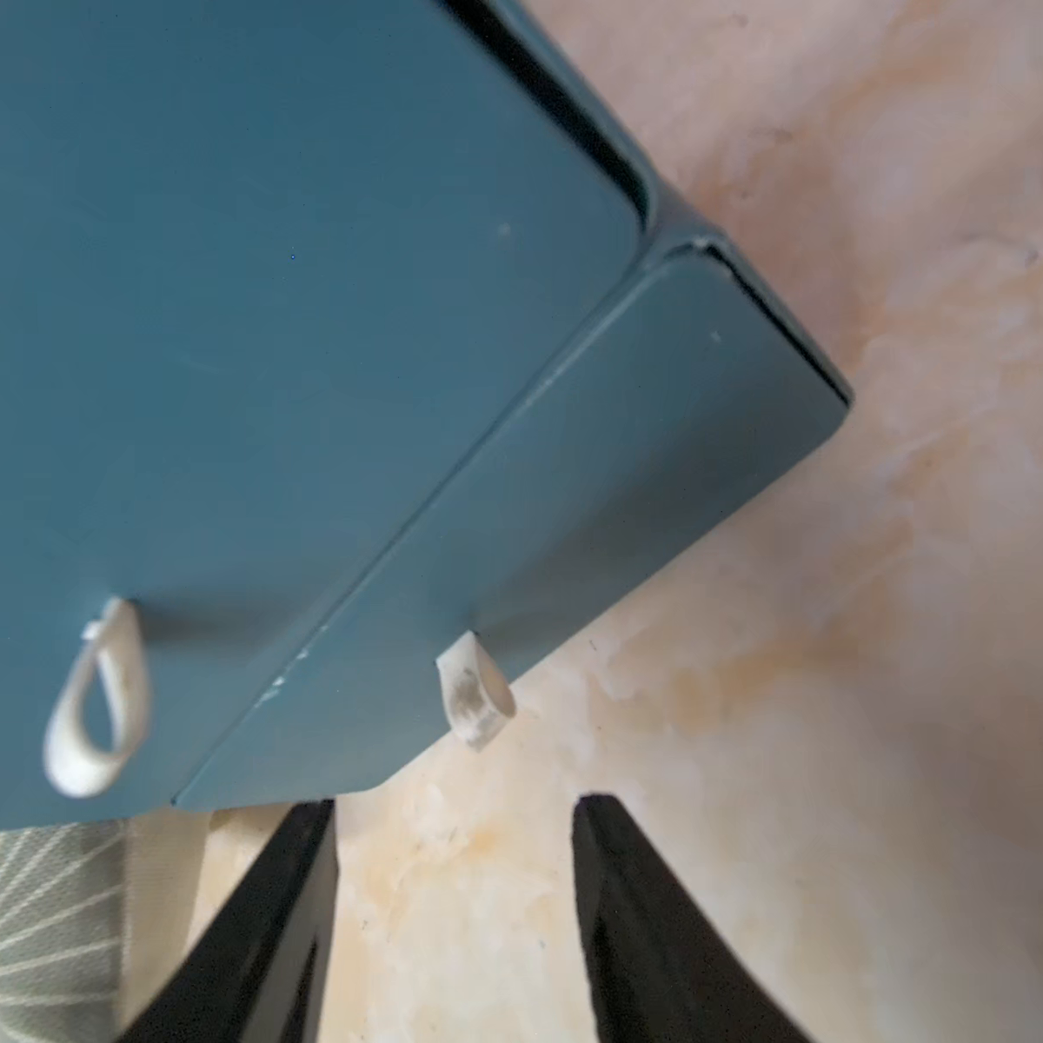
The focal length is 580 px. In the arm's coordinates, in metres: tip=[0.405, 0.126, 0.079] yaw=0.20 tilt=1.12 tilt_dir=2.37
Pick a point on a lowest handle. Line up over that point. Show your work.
Lowest handle: pixel (474, 689)
Where the gripper would land: (667, 824)
Gap right in the image: about -0.014 m
Gap up in the image: about 0.025 m
Image right, in the arm's axes = (cos(yaw), sin(yaw)) = (cos(0.20), sin(0.20)) = (0.980, 0.199)
Image up, in the arm's axes = (-sin(yaw), cos(yaw)) = (-0.199, 0.980)
Move = gap right * image right + gap up * image up = -0.014 * (0.980, 0.199) + 0.025 * (-0.199, 0.980) = (-0.019, 0.022) m
Goal = tip + move = (0.405, 0.126) + (-0.019, 0.022) = (0.386, 0.148) m
Length of the move = sqrt((-0.019)^2 + 0.022^2) = 0.029 m
Lined up already (within 0.02 m)? 0.029 >= 0.02, so no
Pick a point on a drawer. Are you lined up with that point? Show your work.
Drawer: pixel (149, 362)
Where the gripper would land: (667, 824)
Gap right in the image: about 0.018 m (measured in the arm's xy plane; from this camera angle, the point appears left of the landing spot)
Gap up in the image: about 0.050 m
Image right, in the arm's axes = (cos(yaw), sin(yaw)) = (cos(0.20), sin(0.20)) = (0.980, 0.199)
Image up, in the arm's axes = (-sin(yaw), cos(yaw)) = (-0.199, 0.980)
Move = gap right * image right + gap up * image up = 0.018 * (0.980, 0.199) + 0.050 * (-0.199, 0.980) = (0.008, 0.053) m
Goal = tip + move = (0.405, 0.126) + (0.008, 0.053) = (0.413, 0.179) m
Length of the move = sqrt(0.008^2 + 0.053^2) = 0.054 m
Lined up (within 0.02 m)? 0.054 >= 0.02, so no
